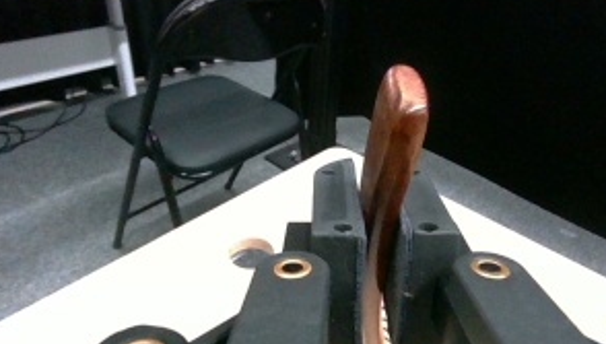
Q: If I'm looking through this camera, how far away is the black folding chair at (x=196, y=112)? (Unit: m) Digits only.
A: 1.09
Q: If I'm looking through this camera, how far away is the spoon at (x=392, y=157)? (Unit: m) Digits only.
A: 0.08
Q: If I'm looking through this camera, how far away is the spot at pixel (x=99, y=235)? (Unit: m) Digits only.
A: 1.36
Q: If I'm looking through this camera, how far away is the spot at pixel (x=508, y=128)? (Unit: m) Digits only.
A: 1.35
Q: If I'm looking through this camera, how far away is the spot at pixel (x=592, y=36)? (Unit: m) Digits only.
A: 1.10
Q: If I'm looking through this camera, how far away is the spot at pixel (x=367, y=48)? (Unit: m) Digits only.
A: 1.60
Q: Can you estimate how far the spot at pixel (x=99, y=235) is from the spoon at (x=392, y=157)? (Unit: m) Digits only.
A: 1.43
